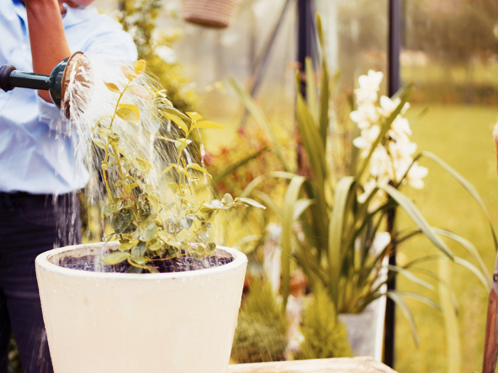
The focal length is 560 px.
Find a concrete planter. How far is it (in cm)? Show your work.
Location: (366, 329)
Opposite edges: (363, 355), (370, 303)
Span in pixels = √((370 - 363)² + (355 - 303)²) = 52 px
Physical span ≈ 13.9 cm
Depth = focal length × physical span / span in pixels = 560 × 13.9 / 52 = 149.7 cm
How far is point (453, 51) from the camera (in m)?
1.734
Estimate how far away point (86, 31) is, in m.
0.920
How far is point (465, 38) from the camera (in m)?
1.684
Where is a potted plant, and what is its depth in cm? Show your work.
Location: (356, 206)
Opposite edges: (316, 21), (379, 357)
Span in pixels = √((379 - 316)² + (357 - 21)²) = 342 px
Physical span ≈ 89.3 cm
Depth = focal length × physical span / span in pixels = 560 × 89.3 / 342 = 146.2 cm
